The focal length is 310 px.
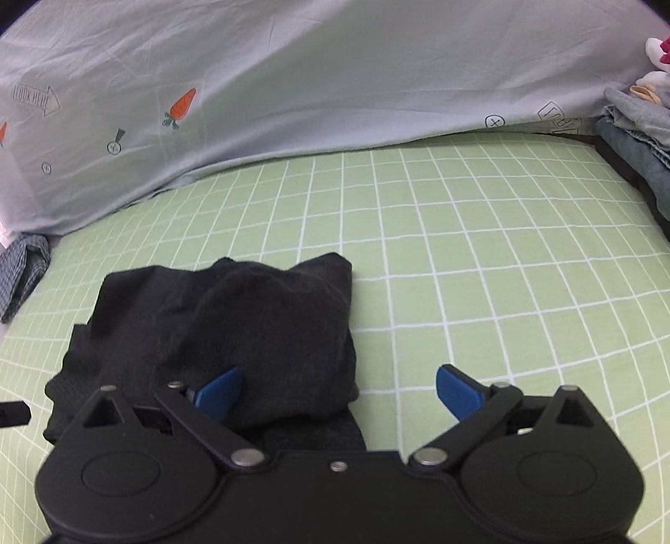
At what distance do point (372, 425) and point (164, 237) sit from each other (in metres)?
0.33

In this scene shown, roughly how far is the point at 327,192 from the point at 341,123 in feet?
0.45

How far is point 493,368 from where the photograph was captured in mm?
185

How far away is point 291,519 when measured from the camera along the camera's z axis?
4.0 cm

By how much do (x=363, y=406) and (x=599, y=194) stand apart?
1.206 ft

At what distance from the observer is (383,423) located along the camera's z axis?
6.95 inches

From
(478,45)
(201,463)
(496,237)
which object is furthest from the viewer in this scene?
(478,45)

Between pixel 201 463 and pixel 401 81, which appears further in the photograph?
pixel 401 81

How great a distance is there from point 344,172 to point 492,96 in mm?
240

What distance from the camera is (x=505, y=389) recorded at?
0.09 m

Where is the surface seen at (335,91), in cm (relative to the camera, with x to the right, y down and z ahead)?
(-1.0, -27.2, 36.3)

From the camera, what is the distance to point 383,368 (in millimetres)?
199

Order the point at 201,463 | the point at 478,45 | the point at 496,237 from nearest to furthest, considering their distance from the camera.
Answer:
1. the point at 201,463
2. the point at 496,237
3. the point at 478,45

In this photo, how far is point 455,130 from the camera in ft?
1.17

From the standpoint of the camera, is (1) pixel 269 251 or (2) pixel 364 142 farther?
(2) pixel 364 142

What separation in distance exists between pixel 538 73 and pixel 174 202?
0.56 metres

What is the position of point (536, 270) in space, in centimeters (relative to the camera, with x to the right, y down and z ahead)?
(16.2, -1.7, 22.6)

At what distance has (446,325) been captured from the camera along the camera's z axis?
0.21 m

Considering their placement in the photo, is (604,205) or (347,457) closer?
(347,457)

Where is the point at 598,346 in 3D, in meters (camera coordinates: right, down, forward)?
(0.190, 0.041, 0.172)

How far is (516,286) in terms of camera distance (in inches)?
8.66

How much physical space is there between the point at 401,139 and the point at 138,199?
44.4cm

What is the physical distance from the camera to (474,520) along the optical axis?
38 millimetres
